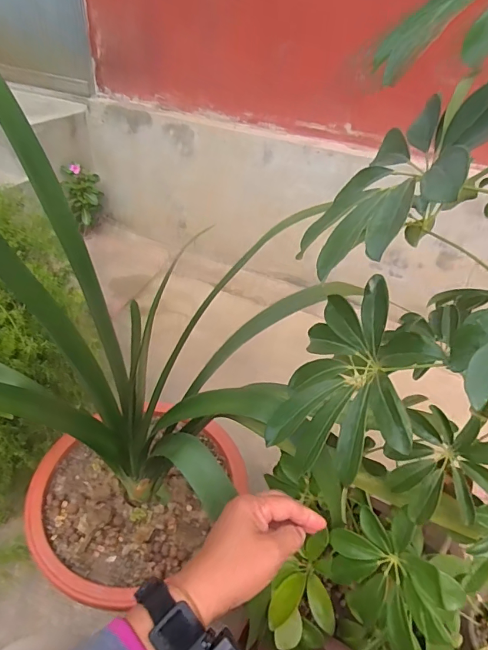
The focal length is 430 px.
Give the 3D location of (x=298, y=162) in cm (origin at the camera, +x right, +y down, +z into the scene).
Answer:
(16.3, -49.0, 131.9)

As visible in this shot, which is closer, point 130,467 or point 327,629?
point 327,629

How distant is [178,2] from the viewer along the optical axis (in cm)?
134.3

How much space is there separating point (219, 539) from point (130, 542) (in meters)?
0.360

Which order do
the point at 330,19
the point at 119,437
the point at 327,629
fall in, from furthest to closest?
the point at 330,19 → the point at 119,437 → the point at 327,629

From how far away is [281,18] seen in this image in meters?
1.220

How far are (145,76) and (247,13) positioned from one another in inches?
16.77

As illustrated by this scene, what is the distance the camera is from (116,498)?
0.697m

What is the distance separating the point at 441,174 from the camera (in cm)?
27.3

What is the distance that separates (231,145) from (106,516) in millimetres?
1144

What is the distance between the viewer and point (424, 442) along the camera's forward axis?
37.9 centimetres

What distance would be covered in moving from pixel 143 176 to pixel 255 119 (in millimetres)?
455

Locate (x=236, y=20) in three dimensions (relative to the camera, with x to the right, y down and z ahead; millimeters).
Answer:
(-22, -882, 1272)

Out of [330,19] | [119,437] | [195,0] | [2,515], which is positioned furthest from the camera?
[195,0]

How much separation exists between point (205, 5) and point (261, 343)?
4.050 feet

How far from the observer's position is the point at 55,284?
926mm

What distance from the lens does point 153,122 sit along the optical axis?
1.453 metres

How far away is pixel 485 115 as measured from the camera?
280 millimetres

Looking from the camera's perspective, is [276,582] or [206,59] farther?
[206,59]

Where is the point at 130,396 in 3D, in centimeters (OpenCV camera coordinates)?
(-15.6, 9.9, 58.5)

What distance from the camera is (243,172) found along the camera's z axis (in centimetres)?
141.2

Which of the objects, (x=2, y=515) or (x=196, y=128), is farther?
(x=196, y=128)

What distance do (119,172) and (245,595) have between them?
1.547 meters
